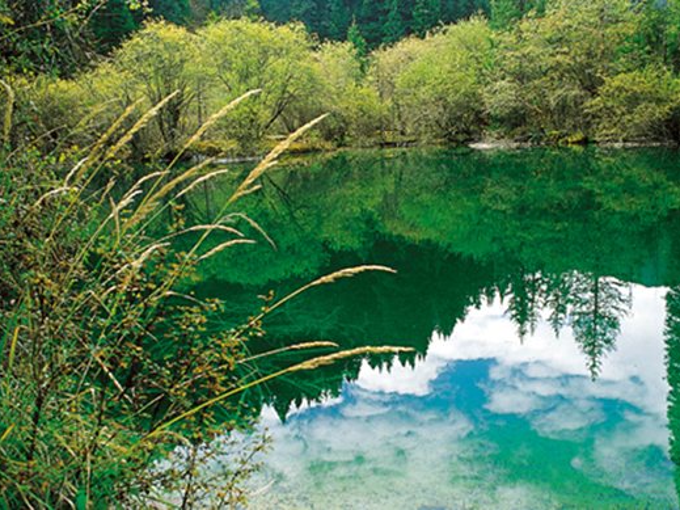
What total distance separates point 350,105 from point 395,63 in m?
8.49

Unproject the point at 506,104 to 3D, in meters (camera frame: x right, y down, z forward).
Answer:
(9.89, -8.98, 32.67)

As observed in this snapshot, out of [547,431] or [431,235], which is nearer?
[547,431]

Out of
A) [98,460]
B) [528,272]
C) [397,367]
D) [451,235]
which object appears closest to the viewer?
[98,460]

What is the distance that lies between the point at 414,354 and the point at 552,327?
1519mm

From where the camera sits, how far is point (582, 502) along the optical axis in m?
2.76

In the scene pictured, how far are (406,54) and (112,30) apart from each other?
78.5ft

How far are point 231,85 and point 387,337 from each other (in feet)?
94.2

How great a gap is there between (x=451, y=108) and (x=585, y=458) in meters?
35.2

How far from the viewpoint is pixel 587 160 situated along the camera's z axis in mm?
21241

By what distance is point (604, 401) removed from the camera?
3.92 meters

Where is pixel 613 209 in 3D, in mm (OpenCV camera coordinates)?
(5720, -959, 11569)

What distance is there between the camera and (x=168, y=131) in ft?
91.8

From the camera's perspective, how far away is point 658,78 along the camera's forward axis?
26.2 meters

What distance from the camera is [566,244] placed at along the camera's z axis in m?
8.97

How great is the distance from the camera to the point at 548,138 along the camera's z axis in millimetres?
32813

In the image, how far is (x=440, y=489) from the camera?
2885mm

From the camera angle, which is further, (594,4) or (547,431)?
(594,4)

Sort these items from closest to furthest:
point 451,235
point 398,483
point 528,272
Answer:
point 398,483 → point 528,272 → point 451,235

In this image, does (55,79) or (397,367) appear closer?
(55,79)

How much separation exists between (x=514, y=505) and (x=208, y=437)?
5.45 feet

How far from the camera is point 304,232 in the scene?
11.0 metres

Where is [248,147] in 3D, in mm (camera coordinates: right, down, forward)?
(-5124, -5986, 29933)
